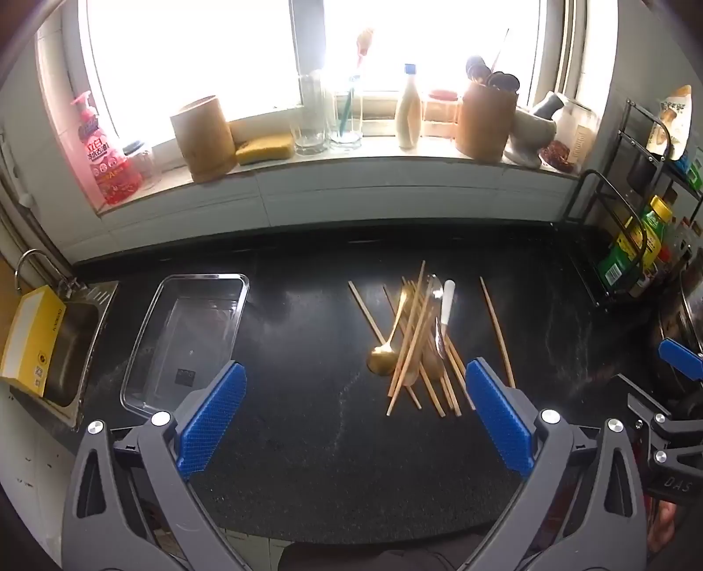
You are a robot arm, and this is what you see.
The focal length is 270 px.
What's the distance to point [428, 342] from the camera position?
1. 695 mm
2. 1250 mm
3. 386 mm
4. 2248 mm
3.
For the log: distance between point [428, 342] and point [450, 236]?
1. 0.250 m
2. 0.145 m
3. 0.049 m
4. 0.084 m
1.
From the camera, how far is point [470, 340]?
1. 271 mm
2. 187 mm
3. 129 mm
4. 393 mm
4.
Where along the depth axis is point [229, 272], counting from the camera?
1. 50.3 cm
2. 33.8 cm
1.
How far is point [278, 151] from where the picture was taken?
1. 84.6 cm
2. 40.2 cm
2.
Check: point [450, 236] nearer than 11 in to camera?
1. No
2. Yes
1.
